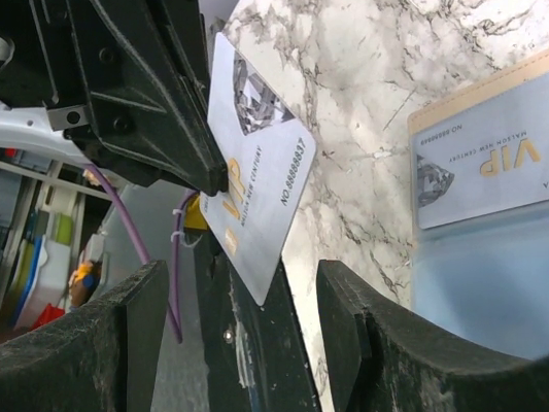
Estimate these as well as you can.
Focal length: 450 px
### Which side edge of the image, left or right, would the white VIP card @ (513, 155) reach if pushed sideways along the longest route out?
Left.

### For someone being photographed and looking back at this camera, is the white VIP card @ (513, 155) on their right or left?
Left.

